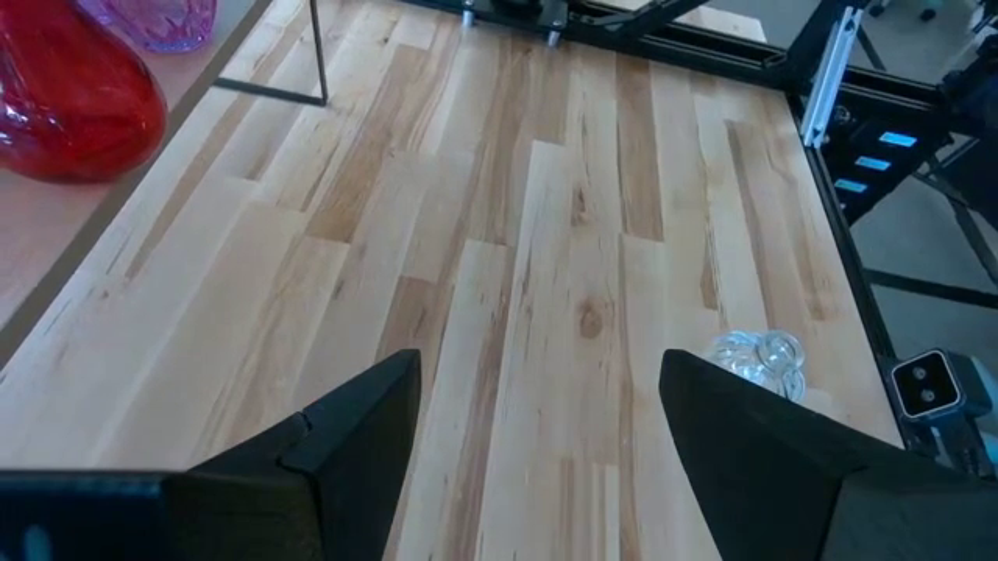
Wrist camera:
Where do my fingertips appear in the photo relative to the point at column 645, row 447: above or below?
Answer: above
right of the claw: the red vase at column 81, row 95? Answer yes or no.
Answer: no
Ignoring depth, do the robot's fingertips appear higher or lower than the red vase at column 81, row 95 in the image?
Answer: lower
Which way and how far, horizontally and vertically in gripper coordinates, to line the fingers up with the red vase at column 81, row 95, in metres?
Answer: 0.174 m left; 0.058 m up
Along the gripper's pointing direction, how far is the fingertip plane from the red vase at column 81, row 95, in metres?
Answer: 0.110 m
